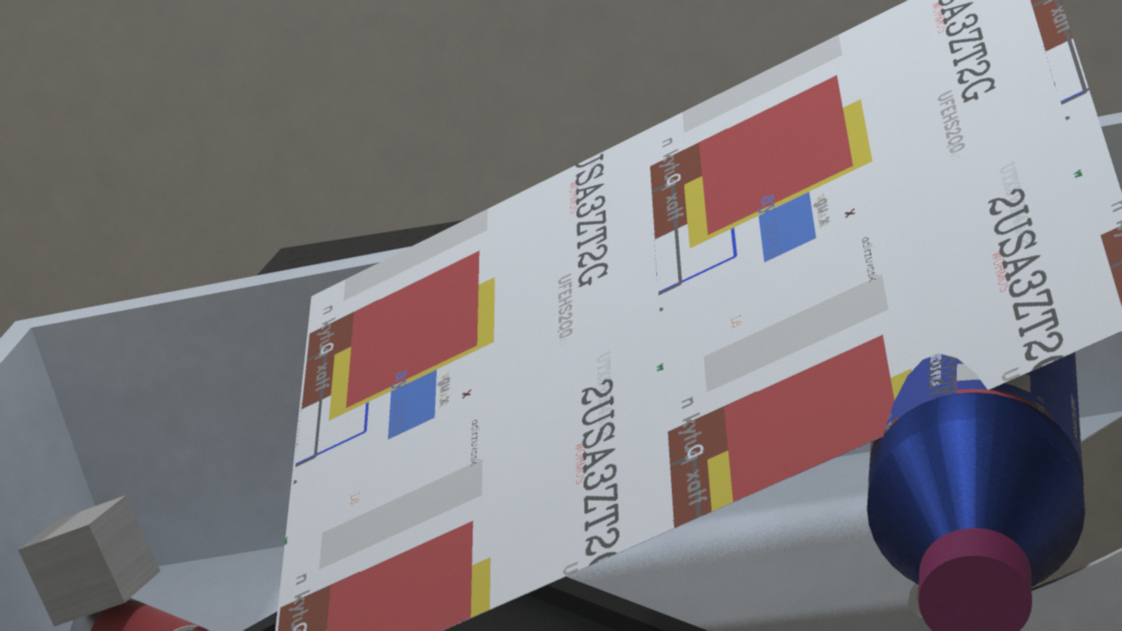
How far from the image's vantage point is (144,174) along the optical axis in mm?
3681

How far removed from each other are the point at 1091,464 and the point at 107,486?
1.422ft

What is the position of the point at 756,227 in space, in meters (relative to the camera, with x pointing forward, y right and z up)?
(0.846, 0.064, 0.029)

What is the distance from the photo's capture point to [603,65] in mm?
3431

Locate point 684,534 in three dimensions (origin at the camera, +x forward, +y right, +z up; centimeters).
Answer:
(101.0, 4.8, -8.5)

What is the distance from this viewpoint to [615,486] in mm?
788

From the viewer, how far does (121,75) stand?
11.890ft

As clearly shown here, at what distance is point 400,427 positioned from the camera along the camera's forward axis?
874 mm

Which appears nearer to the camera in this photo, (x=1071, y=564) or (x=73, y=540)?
(x=1071, y=564)

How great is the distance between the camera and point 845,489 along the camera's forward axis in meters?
1.010

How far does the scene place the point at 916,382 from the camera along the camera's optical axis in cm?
74.4

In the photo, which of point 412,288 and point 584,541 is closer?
point 584,541

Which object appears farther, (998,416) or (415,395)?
(415,395)

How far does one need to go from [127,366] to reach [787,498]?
279 millimetres

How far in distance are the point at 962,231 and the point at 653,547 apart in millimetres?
264

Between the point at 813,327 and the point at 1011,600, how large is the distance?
13.2cm

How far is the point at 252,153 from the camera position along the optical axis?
3.622 meters

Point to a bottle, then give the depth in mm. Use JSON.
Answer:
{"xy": [978, 489], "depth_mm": 704}
